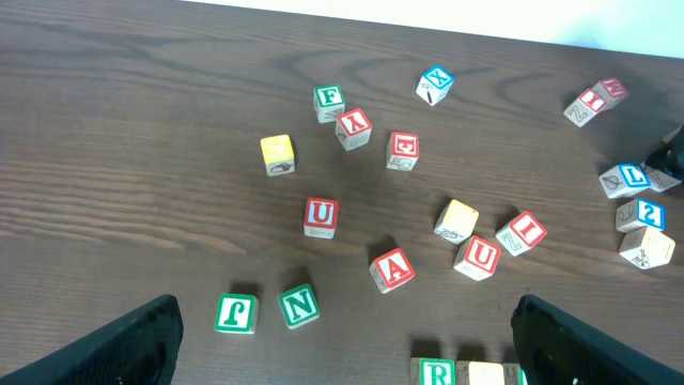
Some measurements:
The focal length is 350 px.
The span of the baseball-face cube at pixel (355, 127) from edge to edge is 4.1 centimetres.
The width across the block at pixel (390, 267) works out to 3.5 centimetres.
Between the baseball-face cube at pixel (355, 127) and the block at pixel (390, 267), the greater distance from the camera belongs to the baseball-face cube.
